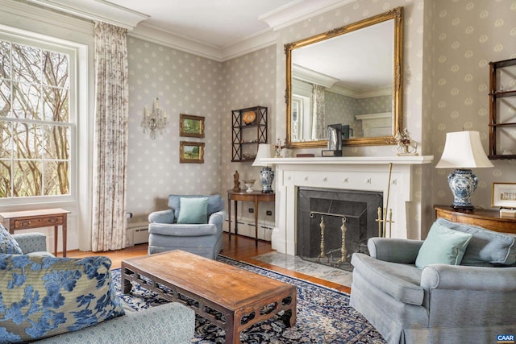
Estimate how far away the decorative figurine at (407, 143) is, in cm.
342.4
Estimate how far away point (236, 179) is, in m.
5.332
